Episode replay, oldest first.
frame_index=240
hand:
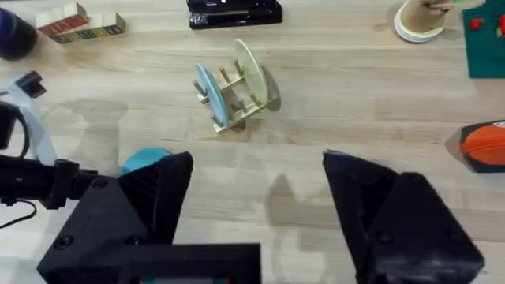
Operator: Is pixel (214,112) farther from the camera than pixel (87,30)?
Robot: No.
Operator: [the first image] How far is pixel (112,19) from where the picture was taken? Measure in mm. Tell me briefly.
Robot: The distance between the lens and pixel (112,19) is 583 mm.
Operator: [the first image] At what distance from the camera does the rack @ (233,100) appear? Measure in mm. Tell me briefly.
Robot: The scene depth at the rack @ (233,100) is 534 mm.
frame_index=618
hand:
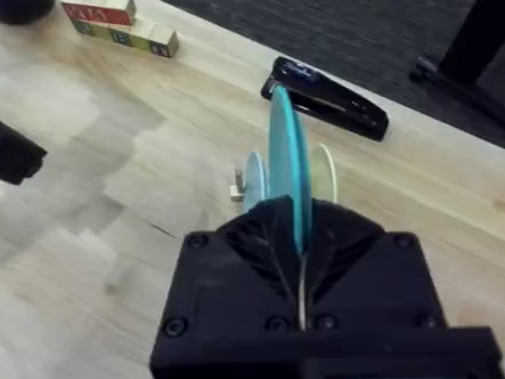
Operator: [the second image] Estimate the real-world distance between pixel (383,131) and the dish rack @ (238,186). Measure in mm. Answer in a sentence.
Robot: distance from pixel (383,131) to the dish rack @ (238,186) is roughly 214 mm
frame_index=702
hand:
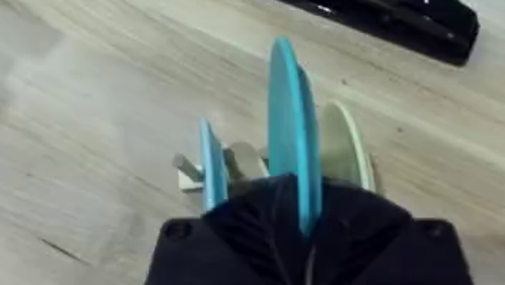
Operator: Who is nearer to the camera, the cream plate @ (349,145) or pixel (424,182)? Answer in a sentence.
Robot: Out of the cream plate @ (349,145) and pixel (424,182), closest to the camera is the cream plate @ (349,145).
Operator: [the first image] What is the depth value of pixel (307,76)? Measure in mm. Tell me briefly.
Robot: From the lens, pixel (307,76) is about 528 mm away.
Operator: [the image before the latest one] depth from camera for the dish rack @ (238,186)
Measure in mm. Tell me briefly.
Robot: The depth of the dish rack @ (238,186) is 505 mm.
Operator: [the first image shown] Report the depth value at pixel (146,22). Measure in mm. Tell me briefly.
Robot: In camera coordinates, pixel (146,22) has a depth of 606 mm.
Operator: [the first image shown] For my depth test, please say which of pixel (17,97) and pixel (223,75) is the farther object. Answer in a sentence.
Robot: Of the two, pixel (17,97) and pixel (223,75), the farther is pixel (223,75).
